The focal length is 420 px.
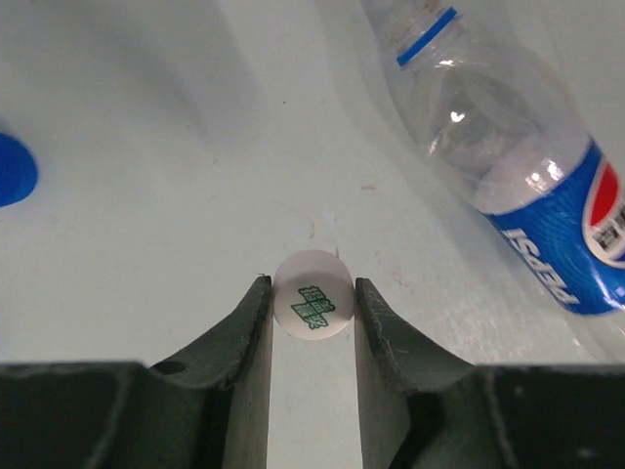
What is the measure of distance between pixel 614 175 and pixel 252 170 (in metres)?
0.165

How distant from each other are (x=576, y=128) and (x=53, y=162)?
22.9cm

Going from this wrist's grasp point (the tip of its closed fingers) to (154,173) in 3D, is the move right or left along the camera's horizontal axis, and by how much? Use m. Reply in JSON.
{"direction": "left", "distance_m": 0.074}

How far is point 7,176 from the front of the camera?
17.8cm

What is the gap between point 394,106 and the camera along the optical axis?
0.203 m

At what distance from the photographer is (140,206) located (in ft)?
0.642

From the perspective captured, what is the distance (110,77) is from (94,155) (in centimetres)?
3.4

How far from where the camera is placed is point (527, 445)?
0.096ft

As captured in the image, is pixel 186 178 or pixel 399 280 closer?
pixel 186 178

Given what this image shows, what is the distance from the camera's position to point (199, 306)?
0.706 feet

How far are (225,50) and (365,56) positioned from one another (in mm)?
64

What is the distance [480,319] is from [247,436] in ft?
0.686

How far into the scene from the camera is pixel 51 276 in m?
0.198

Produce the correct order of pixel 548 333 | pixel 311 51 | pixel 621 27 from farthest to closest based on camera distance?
pixel 548 333 → pixel 621 27 → pixel 311 51

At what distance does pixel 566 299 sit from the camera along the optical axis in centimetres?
20.5

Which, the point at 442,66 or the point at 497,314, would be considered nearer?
the point at 442,66

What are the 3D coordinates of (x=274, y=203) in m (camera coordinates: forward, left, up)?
(0.206, 0.018, 0.015)

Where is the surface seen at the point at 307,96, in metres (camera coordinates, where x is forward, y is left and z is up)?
(0.195, 0.002, 0.064)

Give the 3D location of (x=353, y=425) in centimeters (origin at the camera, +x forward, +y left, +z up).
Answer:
(25.6, -2.5, -11.7)

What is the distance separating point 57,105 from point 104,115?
0.019 m

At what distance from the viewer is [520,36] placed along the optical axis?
8.02 inches

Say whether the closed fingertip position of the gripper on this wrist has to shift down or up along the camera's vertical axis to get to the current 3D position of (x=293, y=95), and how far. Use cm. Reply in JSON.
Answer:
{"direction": "up", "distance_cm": 8.2}

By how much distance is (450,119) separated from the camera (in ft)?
0.665

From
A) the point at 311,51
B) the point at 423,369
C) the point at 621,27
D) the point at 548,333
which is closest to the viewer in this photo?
the point at 423,369

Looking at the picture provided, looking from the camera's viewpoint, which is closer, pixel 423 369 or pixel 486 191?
pixel 423 369

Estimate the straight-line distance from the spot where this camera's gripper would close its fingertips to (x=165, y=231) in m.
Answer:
0.091

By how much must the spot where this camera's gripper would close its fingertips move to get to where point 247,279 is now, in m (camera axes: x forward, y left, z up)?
(0.066, 0.035, -0.005)
